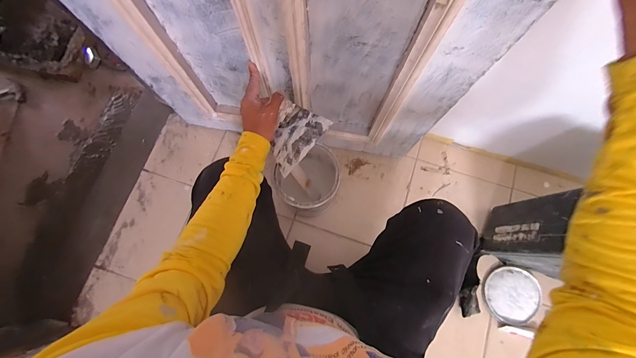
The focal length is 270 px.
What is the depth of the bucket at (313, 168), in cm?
74.1
